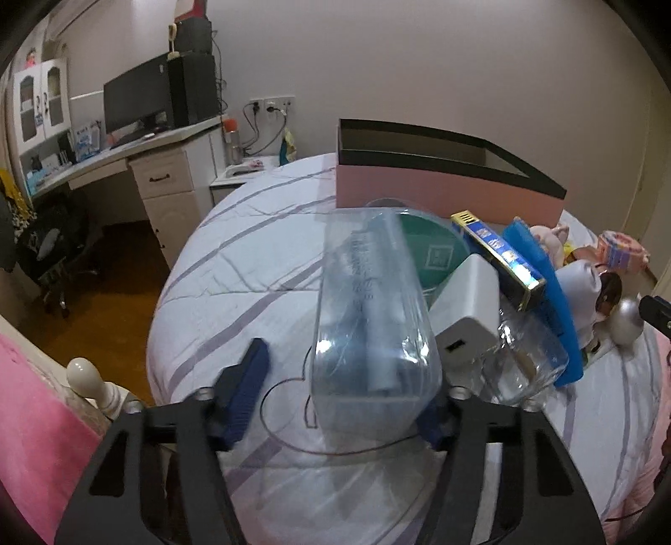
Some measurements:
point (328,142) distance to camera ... 1245 mm.
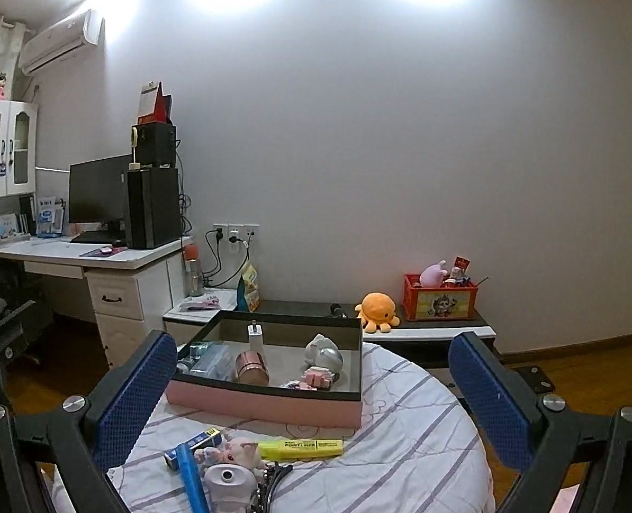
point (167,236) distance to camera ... 1430 mm.
